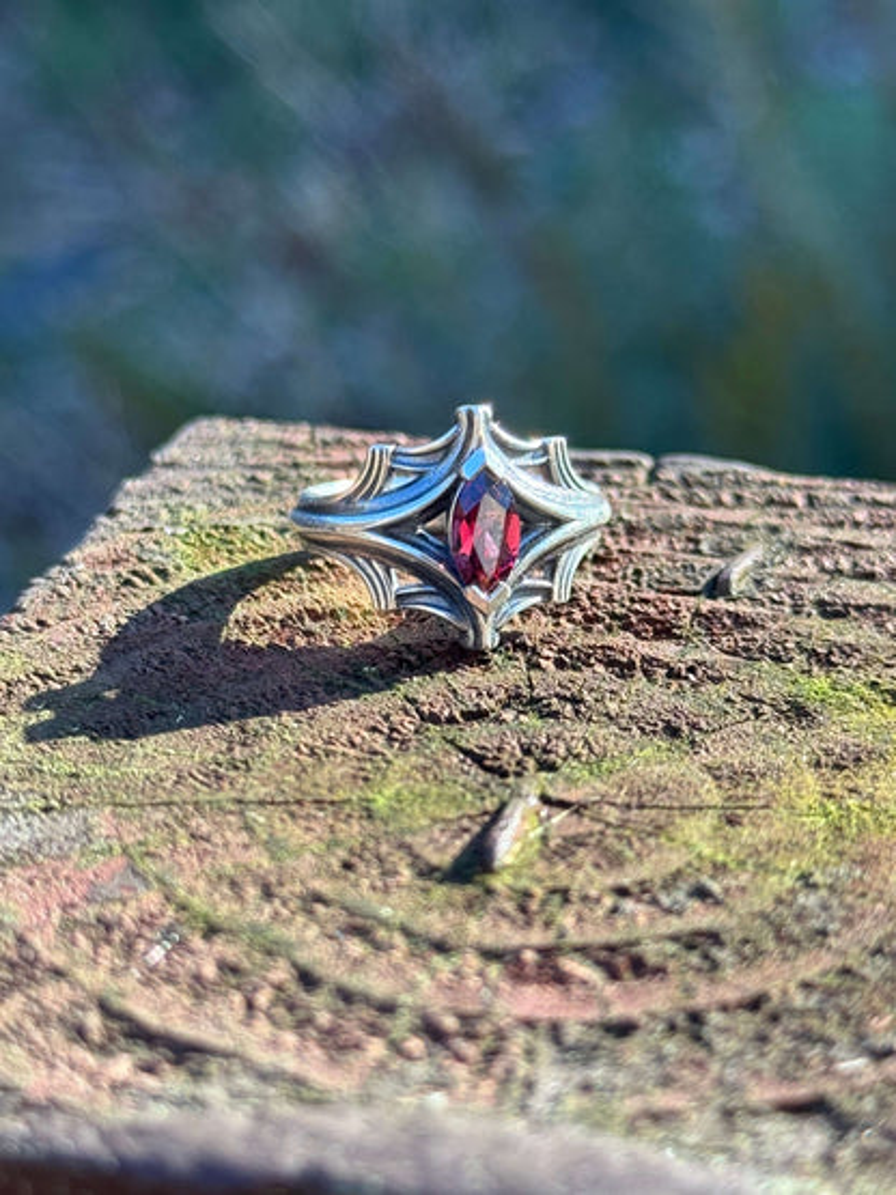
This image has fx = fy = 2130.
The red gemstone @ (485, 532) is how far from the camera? 137 mm.
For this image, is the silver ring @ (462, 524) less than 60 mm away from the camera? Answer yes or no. No.
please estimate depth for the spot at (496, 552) 137 mm.
